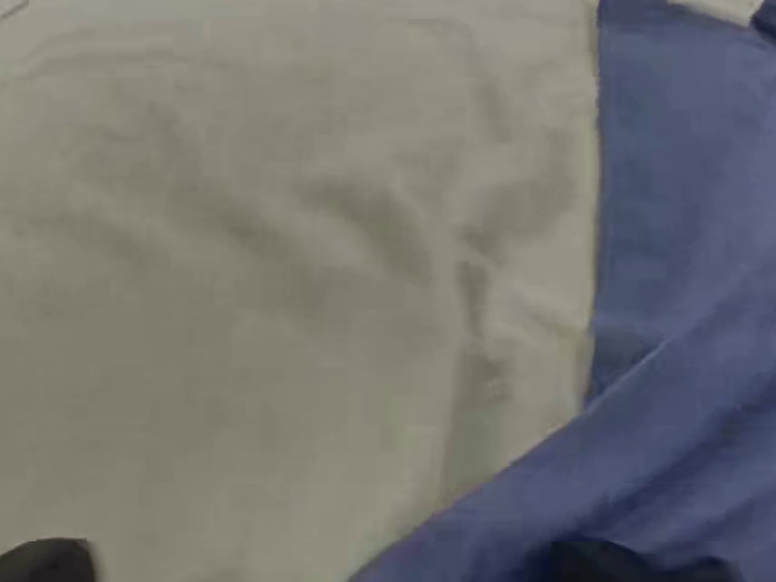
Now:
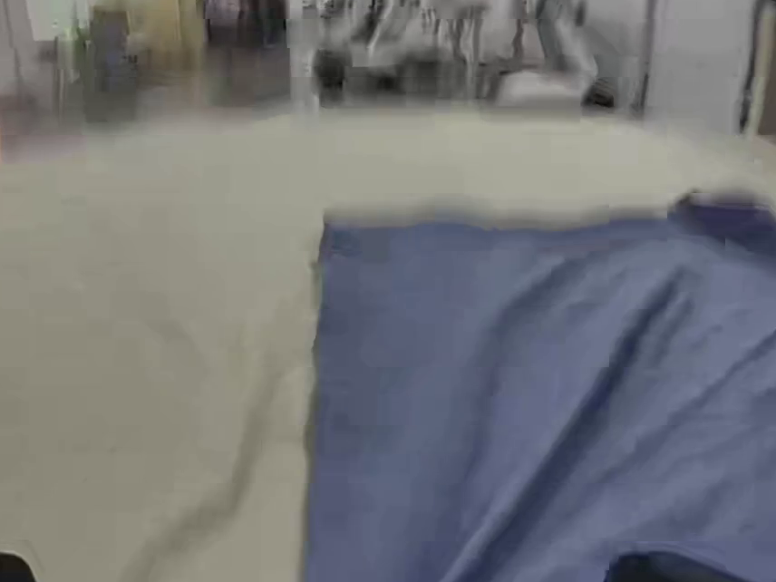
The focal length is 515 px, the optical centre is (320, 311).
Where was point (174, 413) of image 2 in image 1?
[255, 403]
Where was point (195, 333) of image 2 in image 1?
[263, 204]
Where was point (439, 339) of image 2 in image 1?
[715, 208]
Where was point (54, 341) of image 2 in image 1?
[12, 251]
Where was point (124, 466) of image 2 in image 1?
[168, 553]
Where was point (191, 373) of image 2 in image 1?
[273, 297]
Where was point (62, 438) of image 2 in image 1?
[32, 475]
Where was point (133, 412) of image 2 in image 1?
[165, 405]
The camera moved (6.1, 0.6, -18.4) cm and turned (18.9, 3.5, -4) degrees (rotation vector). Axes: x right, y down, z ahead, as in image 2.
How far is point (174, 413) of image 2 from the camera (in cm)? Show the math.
In image 1: (255, 403)
Lens distortion: small
Without the rotation = (255, 403) rotated by (-18.9, -3.5, 4) degrees = (199, 592)
Parallax in y = 592 - 413 = 179 px
Pixels from centre = 592 - 311 = 281 px
Depth = (focal length * move down - pixels from centre * move ahead) / parallax = (515 * 0.6 - 281 * (-18.4)) / 179 = (309 - (-5170.4)) / 179 = 5479.4 / 179 = 30.6 cm
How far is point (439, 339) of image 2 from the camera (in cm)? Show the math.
In image 1: (715, 208)
Lens distortion: too large to triangulate
Estimated depth ≈ 35.6 cm
